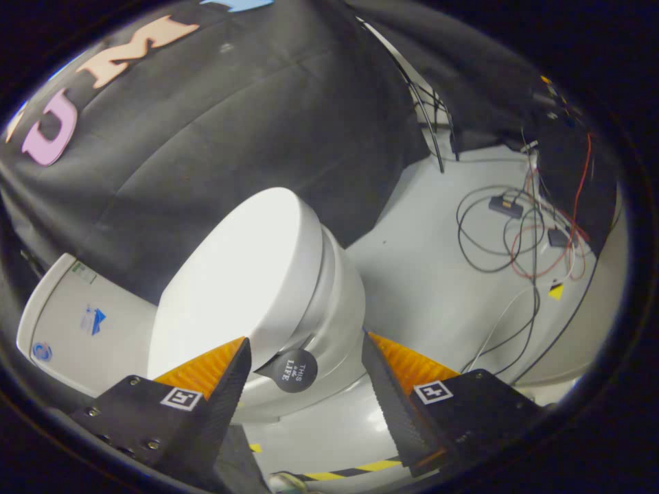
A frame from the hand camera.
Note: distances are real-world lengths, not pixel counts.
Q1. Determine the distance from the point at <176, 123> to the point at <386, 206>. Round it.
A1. My estimate is 79 centimetres.

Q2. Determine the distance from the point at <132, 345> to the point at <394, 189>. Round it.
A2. My estimate is 105 centimetres.

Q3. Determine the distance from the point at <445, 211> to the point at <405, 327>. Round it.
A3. My estimate is 44 centimetres.

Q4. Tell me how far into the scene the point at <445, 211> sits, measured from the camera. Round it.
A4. The camera is 67 centimetres from the point at <445, 211>.

